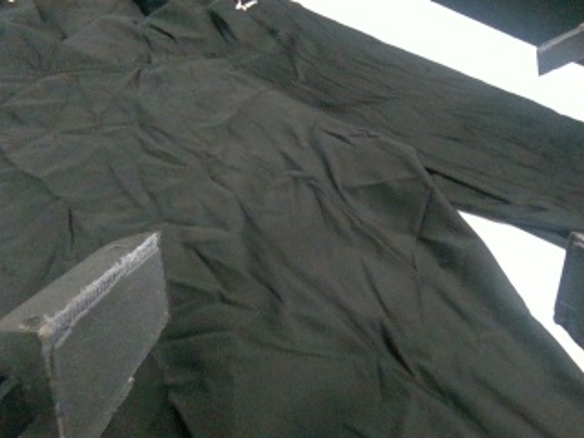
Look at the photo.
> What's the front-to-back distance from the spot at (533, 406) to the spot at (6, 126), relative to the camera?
7.3 cm.
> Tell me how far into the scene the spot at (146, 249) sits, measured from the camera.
8.3 cm.
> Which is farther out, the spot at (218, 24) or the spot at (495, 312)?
The spot at (218, 24).
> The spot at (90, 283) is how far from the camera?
6.7 cm.
